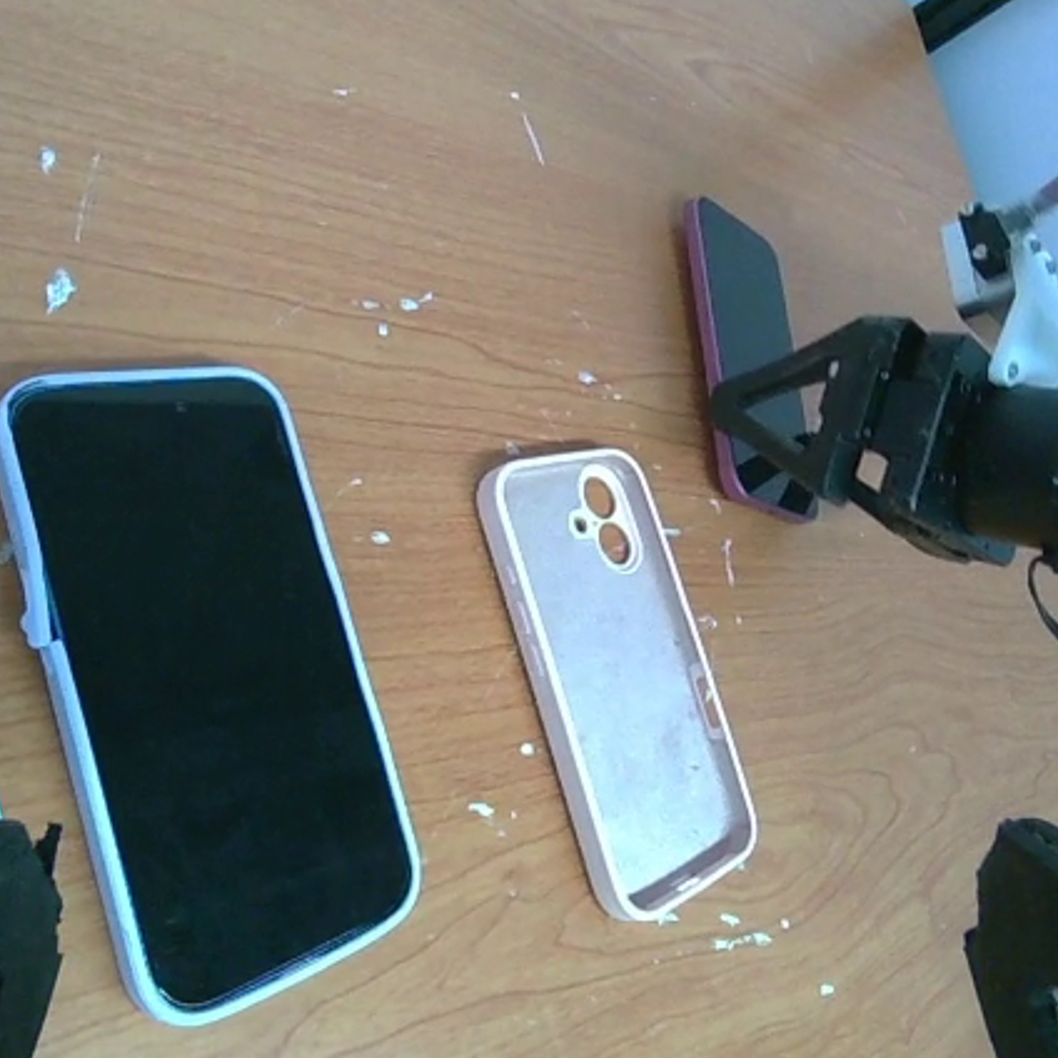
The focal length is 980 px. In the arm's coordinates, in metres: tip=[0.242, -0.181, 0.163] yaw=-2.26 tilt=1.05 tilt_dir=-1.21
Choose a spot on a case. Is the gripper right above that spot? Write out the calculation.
Case: at (625, 689)
Spot straight below the gripper: (32, 921)
Error right in the picture ≈ 0.177 m
Error up in the picture ≈ 0.078 m
Picture right, in the arm's axes = (cos(yaw), sin(yaw)) = (cos(-2.26), sin(-2.26)) = (-0.636, -0.772)
Picture up, in the arm's axes = (-sin(yaw), cos(yaw)) = (0.772, -0.636)
Move = error right * picture right + error up * picture up = 0.177 * (-0.636, -0.772) + 0.078 * (0.772, -0.636) = (-0.052, -0.186) m
New position = tip + move = (0.242, -0.181) + (-0.052, -0.186) = (0.190, -0.367) m
Distance to move = sqrt((-0.052)^2 + (-0.186)^2) = 0.193 m
Lined up (within 0.02 m)? 0.193 >= 0.02, so no
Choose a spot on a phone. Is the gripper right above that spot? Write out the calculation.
Phone: at (188, 620)
Spot straight below the gripper: (32, 921)
Error right in the picture ≈ 0.019 m
Error up in the picture ≈ 0.068 m
Picture right, in the arm's axes = (cos(yaw), sin(yaw)) = (cos(-2.26), sin(-2.26)) = (-0.636, -0.772)
Picture up, in the arm's axes = (-sin(yaw), cos(yaw)) = (0.772, -0.636)
Move = error right * picture right + error up * picture up = 0.019 * (-0.636, -0.772) + 0.068 * (0.772, -0.636) = (0.040, -0.058) m
New position = tip + move = (0.242, -0.181) + (0.040, -0.058) = (0.282, -0.239) m
Distance to move = sqrt(0.040^2 + (-0.058)^2) = 0.070 m
Lined up (within 0.02 m)? 0.070 >= 0.02, so no
